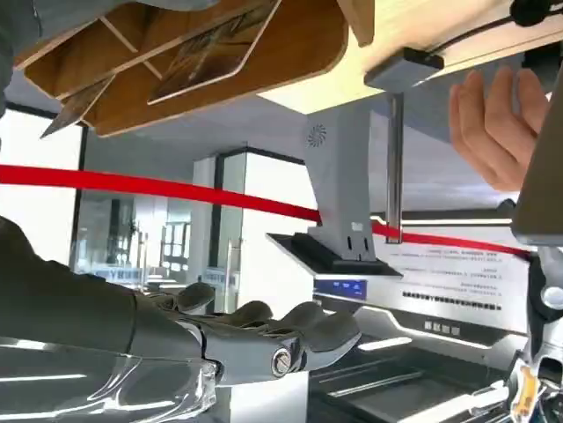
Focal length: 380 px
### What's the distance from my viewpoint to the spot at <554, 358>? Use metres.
1.50

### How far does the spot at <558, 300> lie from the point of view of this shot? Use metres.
1.49

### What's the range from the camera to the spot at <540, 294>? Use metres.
1.62

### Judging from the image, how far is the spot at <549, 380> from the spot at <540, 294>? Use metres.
0.33

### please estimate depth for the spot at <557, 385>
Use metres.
1.52

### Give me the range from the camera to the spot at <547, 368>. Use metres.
1.54

